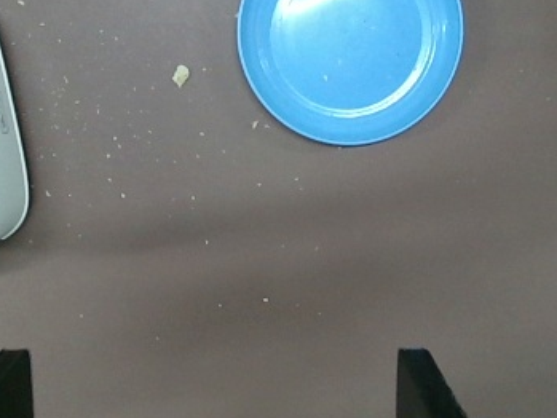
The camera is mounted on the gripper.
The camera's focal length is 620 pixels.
measured fingertip distance to the blue plate at (351, 13) (inches) = 17.1
